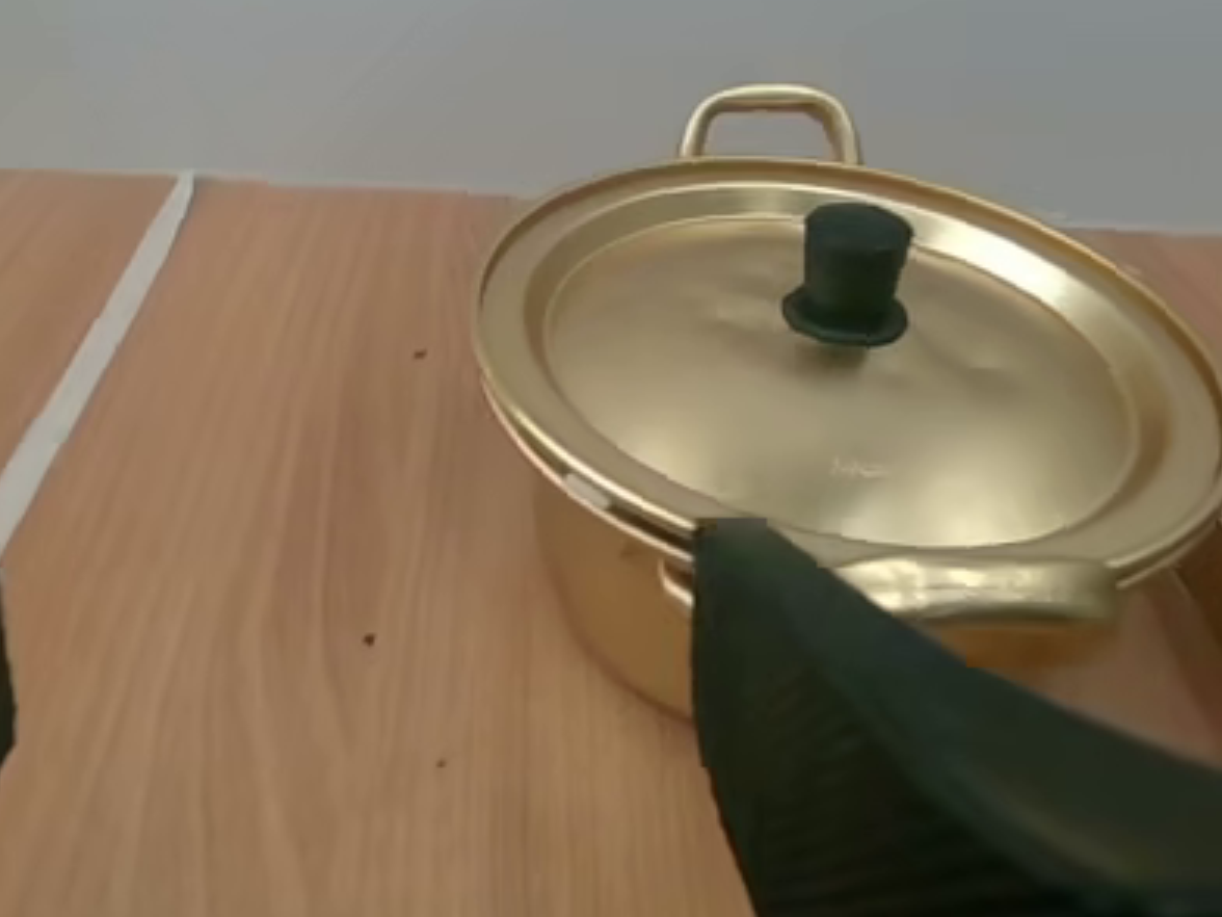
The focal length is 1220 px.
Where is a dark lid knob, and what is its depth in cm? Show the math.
Pixel: (858, 241)
Edges: (842, 345), (852, 205)
Size in the image = √((852 − 842)² + (345 − 205)²) = 140 px
Physical size ≈ 3.2 cm
Depth = focal length × physical size ÷ size in the image = 1220 × 3.2 ÷ 140 = 27.9 cm
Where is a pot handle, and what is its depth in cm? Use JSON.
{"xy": [755, 98], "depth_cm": 35.9}
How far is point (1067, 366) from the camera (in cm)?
27.8
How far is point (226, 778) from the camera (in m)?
0.260
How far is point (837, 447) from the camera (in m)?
0.247
